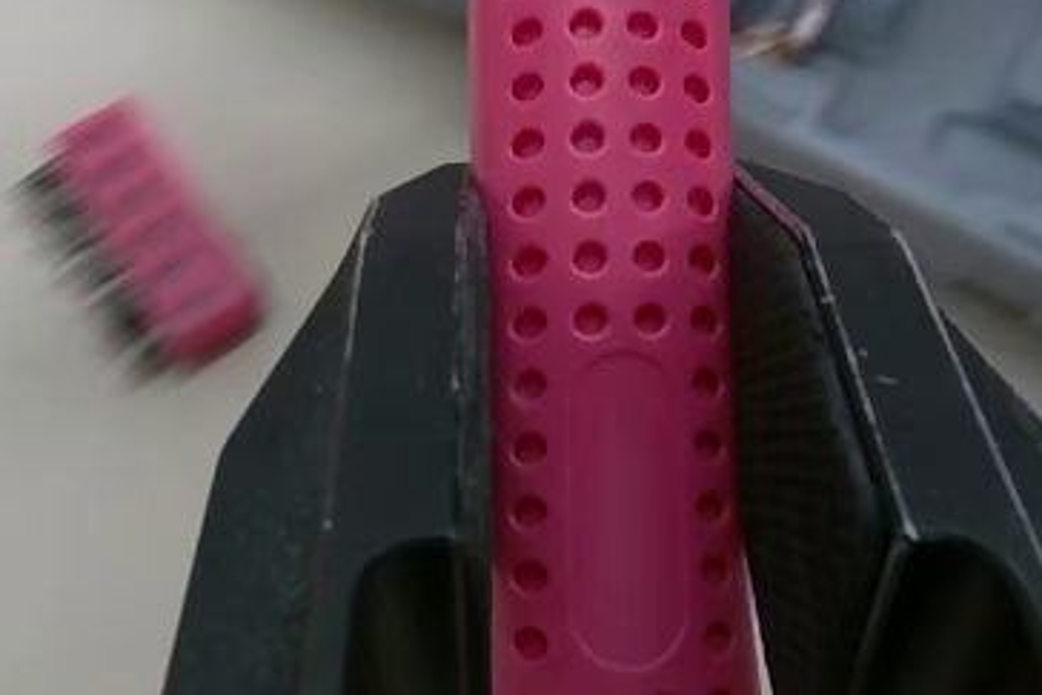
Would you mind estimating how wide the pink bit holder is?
2.6 centimeters
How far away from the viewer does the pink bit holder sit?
19.8 centimeters
